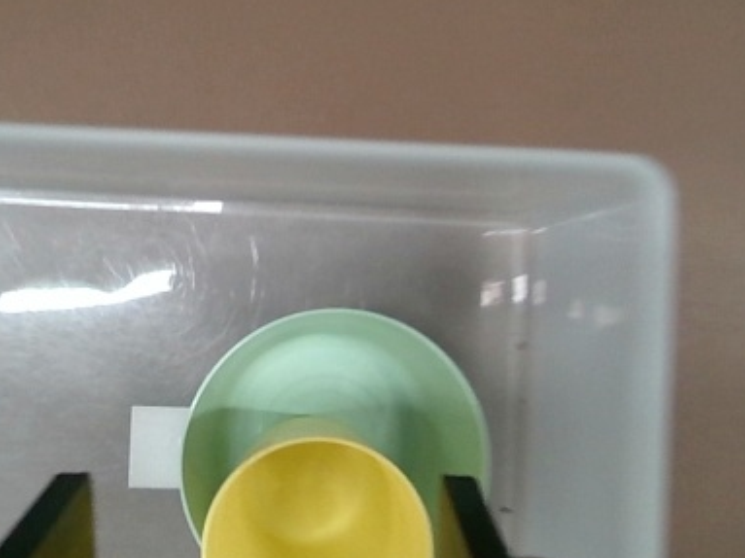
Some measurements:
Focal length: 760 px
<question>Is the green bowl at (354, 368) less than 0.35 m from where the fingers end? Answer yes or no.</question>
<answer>Yes.</answer>
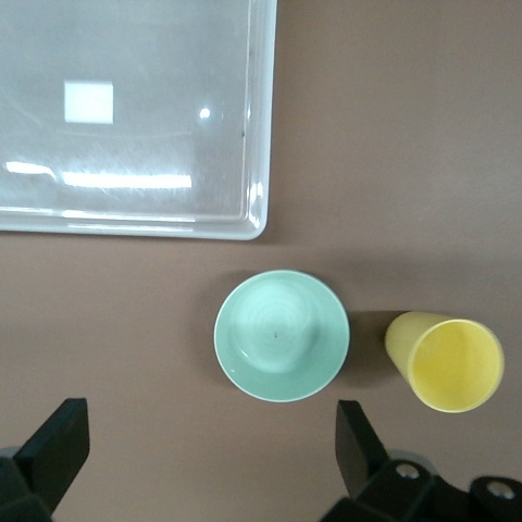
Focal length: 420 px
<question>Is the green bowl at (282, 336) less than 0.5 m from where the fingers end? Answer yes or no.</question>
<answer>Yes.</answer>
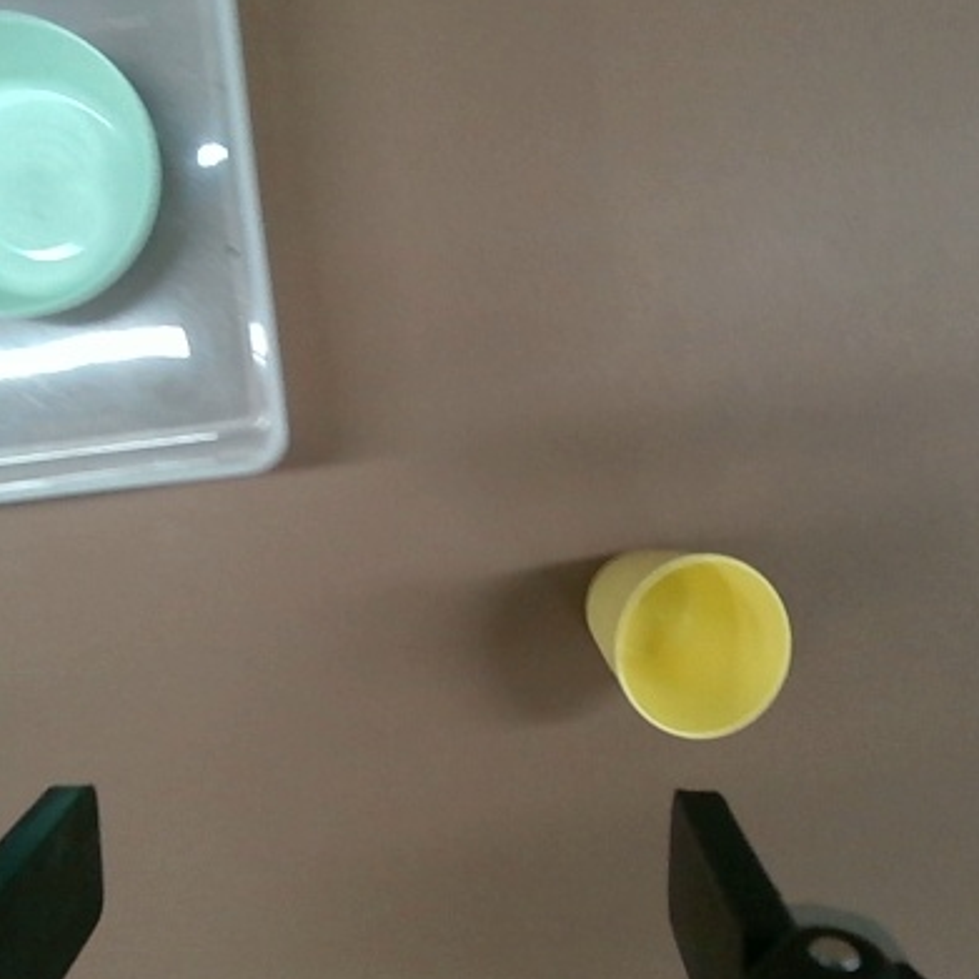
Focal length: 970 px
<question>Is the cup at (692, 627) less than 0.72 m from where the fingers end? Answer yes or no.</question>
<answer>Yes.</answer>
